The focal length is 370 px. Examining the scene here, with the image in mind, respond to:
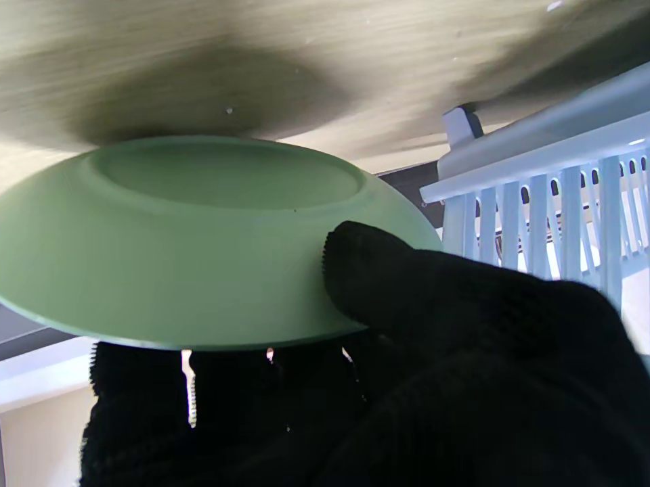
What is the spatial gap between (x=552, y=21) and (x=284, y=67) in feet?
0.44

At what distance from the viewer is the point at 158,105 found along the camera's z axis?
0.509ft

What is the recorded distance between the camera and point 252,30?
12.3 cm

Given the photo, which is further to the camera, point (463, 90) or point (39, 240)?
point (463, 90)

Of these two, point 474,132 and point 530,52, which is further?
point 474,132

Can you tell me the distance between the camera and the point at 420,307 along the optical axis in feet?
0.22

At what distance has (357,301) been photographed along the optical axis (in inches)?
3.13

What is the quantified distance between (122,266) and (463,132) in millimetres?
273

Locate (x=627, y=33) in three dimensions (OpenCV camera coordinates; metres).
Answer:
(0.180, -0.125, 0.224)

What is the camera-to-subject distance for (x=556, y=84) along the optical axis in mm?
299

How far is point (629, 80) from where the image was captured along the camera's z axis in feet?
0.56

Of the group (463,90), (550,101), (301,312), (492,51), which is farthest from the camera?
(550,101)

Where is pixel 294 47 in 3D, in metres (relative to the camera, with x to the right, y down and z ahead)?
(-0.012, -0.076, 0.142)

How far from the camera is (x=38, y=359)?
0.46 meters

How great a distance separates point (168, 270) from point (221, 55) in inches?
3.39

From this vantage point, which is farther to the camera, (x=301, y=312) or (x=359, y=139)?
(x=359, y=139)

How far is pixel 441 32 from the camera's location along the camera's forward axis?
0.532 ft

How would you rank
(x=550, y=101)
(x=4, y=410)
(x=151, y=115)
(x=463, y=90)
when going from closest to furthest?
(x=151, y=115), (x=463, y=90), (x=550, y=101), (x=4, y=410)

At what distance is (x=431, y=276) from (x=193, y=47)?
112mm

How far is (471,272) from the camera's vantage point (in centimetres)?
6.5

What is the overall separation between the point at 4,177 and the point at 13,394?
1.331 feet

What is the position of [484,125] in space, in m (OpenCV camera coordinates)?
(0.158, -0.118, 0.374)

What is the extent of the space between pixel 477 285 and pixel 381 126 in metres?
0.24
